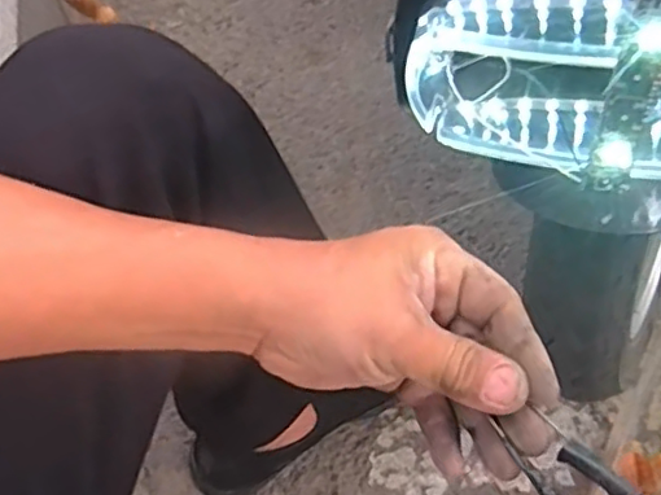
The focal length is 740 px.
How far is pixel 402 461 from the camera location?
0.791 m

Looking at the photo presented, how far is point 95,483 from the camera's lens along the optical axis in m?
0.480

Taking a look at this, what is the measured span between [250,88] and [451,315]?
28.65 inches

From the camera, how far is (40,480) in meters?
0.448

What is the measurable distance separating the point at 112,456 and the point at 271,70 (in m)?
0.663

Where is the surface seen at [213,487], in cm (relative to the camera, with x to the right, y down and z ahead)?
(-11.2, 23.4, 76.6)

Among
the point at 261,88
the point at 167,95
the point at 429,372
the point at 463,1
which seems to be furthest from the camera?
the point at 261,88

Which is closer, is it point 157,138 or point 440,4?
point 157,138

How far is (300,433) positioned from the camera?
720mm

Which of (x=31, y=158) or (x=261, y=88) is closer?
(x=31, y=158)

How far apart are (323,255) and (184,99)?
0.415 feet

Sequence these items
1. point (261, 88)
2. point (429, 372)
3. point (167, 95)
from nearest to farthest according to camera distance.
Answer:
point (429, 372) < point (167, 95) < point (261, 88)

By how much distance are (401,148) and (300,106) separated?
152 mm

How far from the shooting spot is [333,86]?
99.6 centimetres

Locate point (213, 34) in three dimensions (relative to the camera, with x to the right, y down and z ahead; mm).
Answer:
(-166, -306, 1068)

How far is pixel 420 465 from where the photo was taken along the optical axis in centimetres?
78.6

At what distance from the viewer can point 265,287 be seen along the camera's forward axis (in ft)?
1.131

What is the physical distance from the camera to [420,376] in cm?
33.5

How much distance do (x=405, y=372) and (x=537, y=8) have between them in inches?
9.41

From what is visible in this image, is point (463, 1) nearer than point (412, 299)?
No

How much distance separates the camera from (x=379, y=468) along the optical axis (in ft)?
2.600

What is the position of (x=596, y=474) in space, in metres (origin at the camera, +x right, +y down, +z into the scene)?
(0.114, 0.097, 0.315)

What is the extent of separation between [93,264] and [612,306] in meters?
0.365
